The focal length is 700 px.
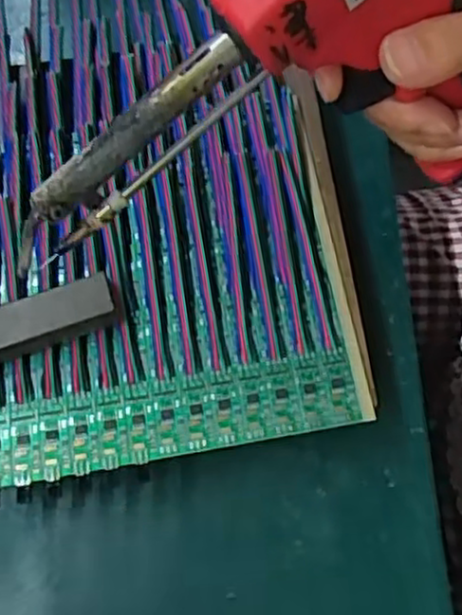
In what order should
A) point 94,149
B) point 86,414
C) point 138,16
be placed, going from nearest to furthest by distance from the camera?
point 94,149 < point 86,414 < point 138,16

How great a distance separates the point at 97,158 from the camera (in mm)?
226

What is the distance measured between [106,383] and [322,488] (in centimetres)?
10.4

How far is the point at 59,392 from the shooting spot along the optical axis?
0.995 feet

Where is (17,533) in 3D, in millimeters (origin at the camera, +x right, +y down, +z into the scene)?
(-92, 97, 315)

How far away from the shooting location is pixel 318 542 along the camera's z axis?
0.31 meters

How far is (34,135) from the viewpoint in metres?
0.33

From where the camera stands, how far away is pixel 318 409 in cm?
29.4

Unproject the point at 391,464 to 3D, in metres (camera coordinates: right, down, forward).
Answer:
(0.071, 0.069, 0.315)

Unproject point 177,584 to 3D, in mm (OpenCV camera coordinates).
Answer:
(-22, 116, 307)

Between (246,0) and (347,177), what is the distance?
159mm

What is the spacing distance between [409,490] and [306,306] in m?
0.09

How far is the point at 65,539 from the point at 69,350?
8.2 cm

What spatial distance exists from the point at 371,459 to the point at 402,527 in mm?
30

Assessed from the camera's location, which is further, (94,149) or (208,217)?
(208,217)

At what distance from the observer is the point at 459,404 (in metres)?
0.40

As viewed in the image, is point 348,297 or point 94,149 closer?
point 94,149

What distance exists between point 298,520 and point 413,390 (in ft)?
0.26

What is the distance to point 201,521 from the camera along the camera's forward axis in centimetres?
31.5

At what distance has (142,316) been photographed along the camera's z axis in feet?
1.02

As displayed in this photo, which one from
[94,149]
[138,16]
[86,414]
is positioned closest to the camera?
[94,149]

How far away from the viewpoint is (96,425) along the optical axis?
11.70 inches
